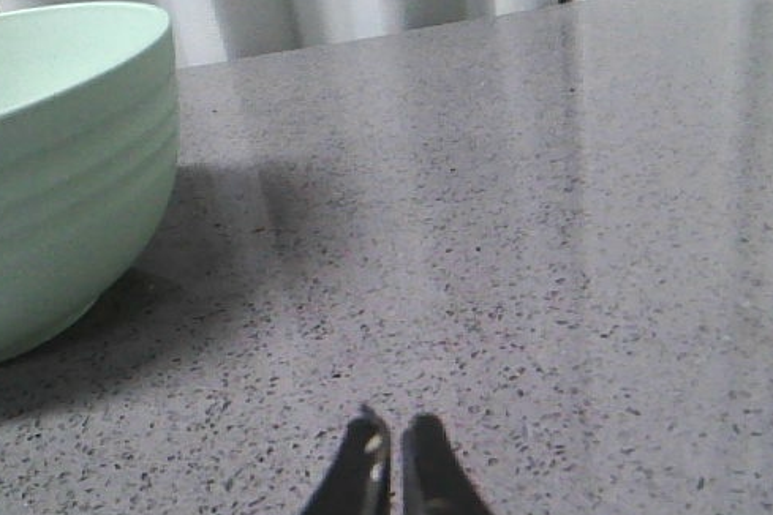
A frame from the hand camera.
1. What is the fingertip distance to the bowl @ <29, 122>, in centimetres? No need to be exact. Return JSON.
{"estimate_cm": 15}
